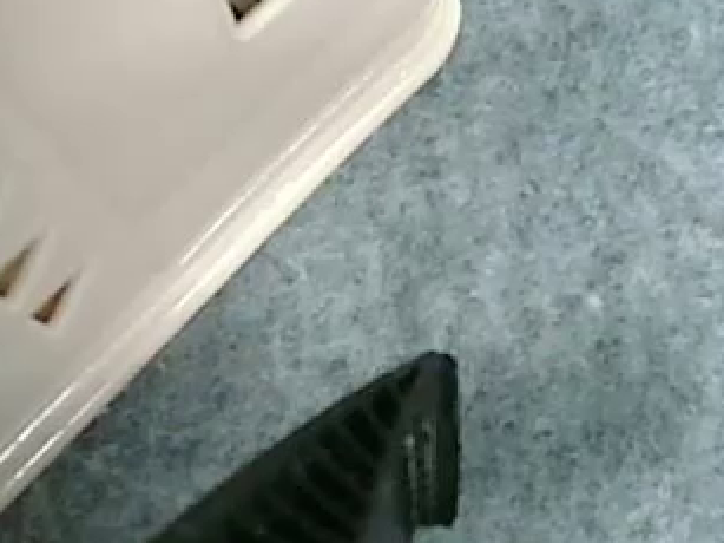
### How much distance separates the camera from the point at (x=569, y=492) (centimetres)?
The depth of the point at (x=569, y=492) is 16 cm.

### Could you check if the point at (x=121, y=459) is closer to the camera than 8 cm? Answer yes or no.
No.

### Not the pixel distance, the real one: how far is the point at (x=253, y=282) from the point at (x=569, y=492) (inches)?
The straight-line distance between the point at (x=253, y=282) and the point at (x=569, y=492) is 2 in.

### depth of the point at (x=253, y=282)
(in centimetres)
The distance between the lens and the point at (x=253, y=282) is 17 cm.

